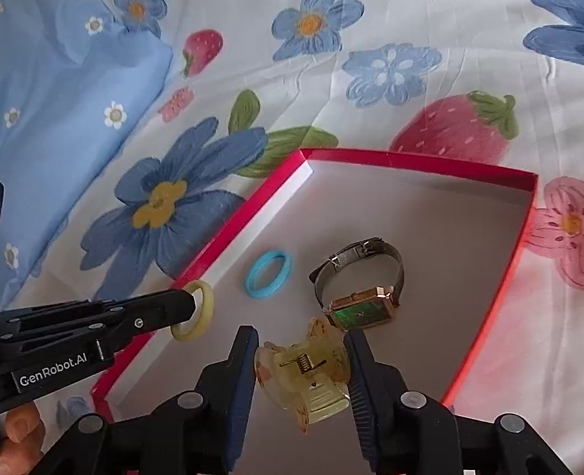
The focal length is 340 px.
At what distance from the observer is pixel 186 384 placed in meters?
0.22

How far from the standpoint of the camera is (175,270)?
0.30 m

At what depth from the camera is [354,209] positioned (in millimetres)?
253

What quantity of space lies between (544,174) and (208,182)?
32.1 centimetres

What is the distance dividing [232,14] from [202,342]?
1.674 feet

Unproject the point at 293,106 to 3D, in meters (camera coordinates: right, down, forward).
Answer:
(0.002, -0.155, 0.382)

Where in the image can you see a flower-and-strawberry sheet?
(400, 8)

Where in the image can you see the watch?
[359,289]

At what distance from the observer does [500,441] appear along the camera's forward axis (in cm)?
5.6

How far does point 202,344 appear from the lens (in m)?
0.24

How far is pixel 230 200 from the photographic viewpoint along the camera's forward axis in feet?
1.08

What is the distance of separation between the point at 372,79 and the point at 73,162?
50.8 centimetres

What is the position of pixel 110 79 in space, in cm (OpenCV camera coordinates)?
(-34.3, -30.1, 52.6)

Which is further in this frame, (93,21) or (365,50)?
(93,21)

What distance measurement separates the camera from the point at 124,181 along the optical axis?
0.47 metres

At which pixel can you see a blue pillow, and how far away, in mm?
(32, 80), 542 mm

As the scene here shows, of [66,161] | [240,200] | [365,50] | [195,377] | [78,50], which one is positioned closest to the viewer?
[195,377]

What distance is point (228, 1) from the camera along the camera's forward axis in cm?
45.9

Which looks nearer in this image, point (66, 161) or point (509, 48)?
point (509, 48)

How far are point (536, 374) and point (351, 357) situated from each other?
0.345 feet
